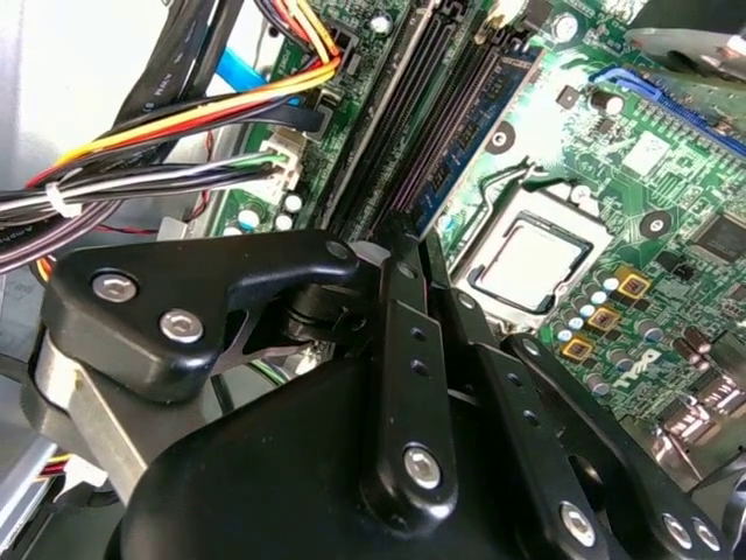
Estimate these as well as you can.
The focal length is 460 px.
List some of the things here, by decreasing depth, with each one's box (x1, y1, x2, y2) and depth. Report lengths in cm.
- green computer motherboard: [212, 0, 746, 421]; 20.7 cm
- blue RAM stick: [590, 66, 746, 158]; 14.1 cm
- blue RAM stick: [411, 48, 542, 237]; 13.1 cm
- blue cable: [216, 48, 300, 106]; 11.9 cm

